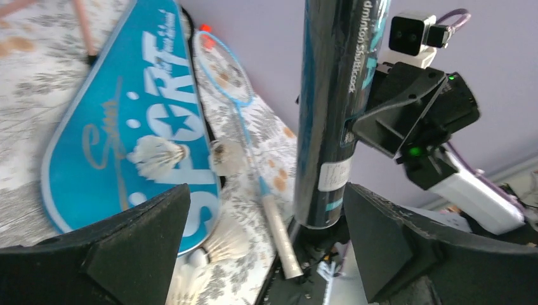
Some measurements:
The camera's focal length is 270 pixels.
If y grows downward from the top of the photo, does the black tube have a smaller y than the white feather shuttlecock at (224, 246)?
yes
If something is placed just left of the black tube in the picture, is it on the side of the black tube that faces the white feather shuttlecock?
yes
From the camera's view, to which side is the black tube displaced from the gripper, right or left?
right
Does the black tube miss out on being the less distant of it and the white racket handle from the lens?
no
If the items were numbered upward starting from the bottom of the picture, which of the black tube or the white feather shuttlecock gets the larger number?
the black tube
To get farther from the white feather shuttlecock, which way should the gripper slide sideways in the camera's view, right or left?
right
